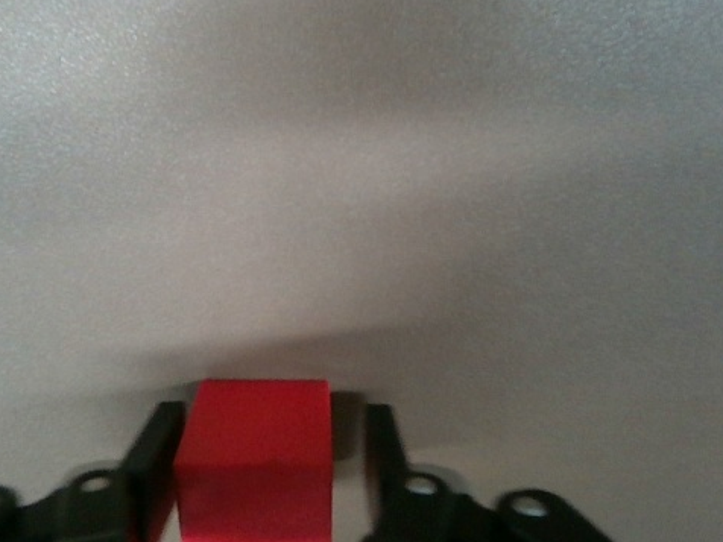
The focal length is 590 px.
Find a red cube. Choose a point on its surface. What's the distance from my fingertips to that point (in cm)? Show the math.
Where the fingertips would meet: pixel (274, 459), depth ≈ 16.4 cm
Red cube: pixel (254, 459), depth ≈ 12.9 cm
Forward = object depth - fingertip depth = 12.9 - 16.4 = -3.5 cm
Right of the fingertips ≈ -0.2 cm
Down from the fingertips ≈ -1.3 cm
Total distance = √(forward² + right² + down²) = √((-3.5)² + (-0.2)² + (-1.3)²) = 3.7 cm
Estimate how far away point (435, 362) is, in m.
0.15
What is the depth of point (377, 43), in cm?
12.7
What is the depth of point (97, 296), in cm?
14.7
